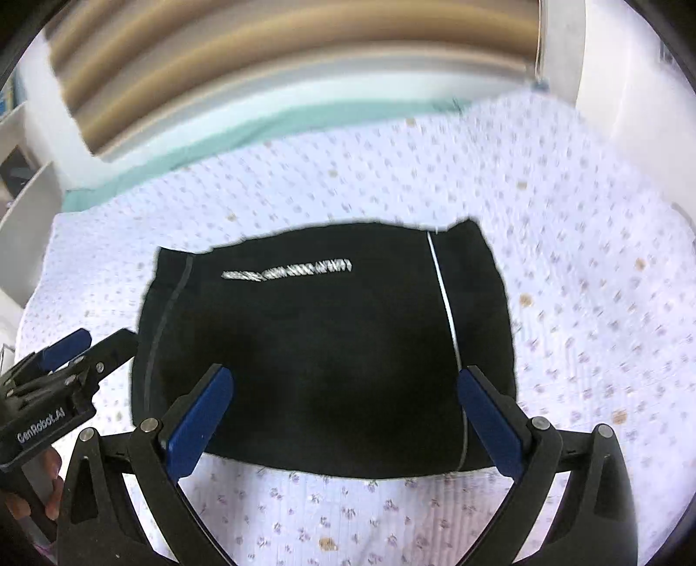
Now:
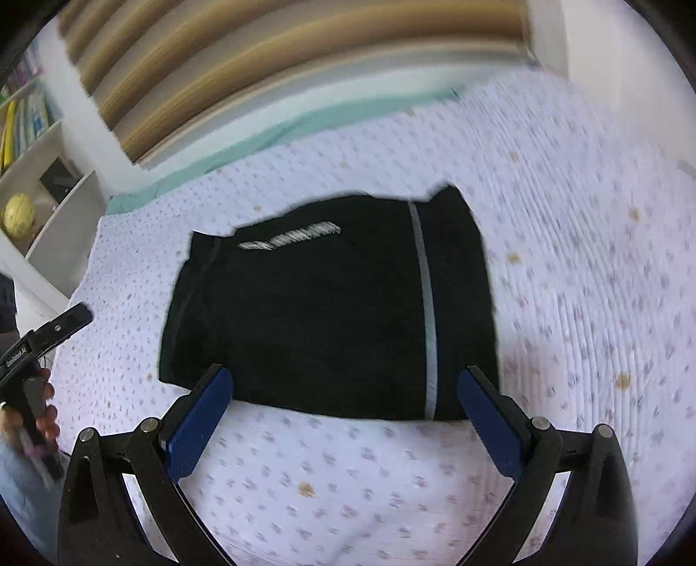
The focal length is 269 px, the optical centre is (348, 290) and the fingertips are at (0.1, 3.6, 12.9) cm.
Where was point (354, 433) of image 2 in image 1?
[372, 486]
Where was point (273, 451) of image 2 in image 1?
[283, 507]
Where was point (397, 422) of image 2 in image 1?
[418, 478]
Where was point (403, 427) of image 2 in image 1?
[425, 481]
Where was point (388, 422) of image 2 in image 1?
[408, 478]
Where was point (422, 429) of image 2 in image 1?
[443, 477]
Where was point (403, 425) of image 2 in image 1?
[424, 479]
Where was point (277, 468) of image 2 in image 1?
[290, 524]
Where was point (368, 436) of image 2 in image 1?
[388, 490]
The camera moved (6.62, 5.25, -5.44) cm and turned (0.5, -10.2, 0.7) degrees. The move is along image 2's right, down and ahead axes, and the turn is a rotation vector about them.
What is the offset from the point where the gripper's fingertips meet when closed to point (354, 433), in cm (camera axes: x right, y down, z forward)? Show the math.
Match in image 1: (372, 486)
Lens distortion: too large to triangulate
Depth ~ 28.8 cm
Right of the camera ~ 0.7 cm
Down from the camera ~ 17.0 cm
Offset = (right, down, depth) - fingertips = (0.7, 17.0, 28.8) - (0.1, 3.6, 12.9) = (0.6, 13.4, 15.9) cm
Between the fingers? no
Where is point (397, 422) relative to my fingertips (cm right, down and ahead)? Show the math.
Match in image 1: (418, 478)
Lens distortion: too large to triangulate
Depth ~ 27.9 cm
Right of the camera ~ 5.6 cm
Down from the camera ~ 15.2 cm
Offset = (right, down, depth) - fingertips = (5.6, 15.2, 27.9) - (0.1, 3.6, 12.9) = (5.5, 11.6, 15.0) cm
Between the fingers? no
